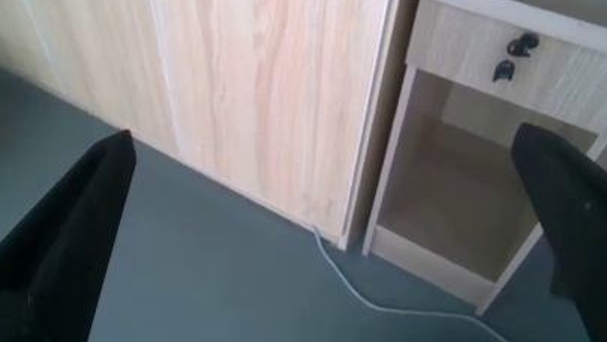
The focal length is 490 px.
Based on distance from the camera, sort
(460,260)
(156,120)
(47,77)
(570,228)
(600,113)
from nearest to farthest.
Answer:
(570,228) → (600,113) → (460,260) → (156,120) → (47,77)

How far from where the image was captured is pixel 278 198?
1090mm

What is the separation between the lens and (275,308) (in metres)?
1.043

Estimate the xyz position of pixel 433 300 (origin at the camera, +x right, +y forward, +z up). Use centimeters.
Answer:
(27.7, 107.9, -27.9)

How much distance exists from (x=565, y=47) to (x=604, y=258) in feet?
1.971

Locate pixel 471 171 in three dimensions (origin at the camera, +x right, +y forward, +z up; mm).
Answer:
(380, 1152, -3)

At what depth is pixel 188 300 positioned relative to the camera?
3.403ft

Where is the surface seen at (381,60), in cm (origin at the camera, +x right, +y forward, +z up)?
(11.4, 74.0, 16.2)

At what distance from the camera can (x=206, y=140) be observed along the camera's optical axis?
108.1 centimetres

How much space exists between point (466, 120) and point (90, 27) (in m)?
0.871

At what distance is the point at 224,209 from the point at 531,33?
2.562 feet

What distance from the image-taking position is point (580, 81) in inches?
25.01

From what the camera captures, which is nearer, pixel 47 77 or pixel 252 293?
pixel 252 293

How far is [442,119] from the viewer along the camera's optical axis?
48.27 inches

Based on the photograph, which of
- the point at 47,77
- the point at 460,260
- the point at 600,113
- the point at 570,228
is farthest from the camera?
the point at 47,77

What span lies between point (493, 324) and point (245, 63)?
734 millimetres

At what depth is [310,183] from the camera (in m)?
1.005

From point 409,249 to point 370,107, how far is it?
38.5 centimetres

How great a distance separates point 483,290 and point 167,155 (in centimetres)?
81.1

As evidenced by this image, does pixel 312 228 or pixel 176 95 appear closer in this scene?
pixel 176 95

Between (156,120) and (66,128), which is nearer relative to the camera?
(156,120)

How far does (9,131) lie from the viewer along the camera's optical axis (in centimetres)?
126.1

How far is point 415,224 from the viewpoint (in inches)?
41.85
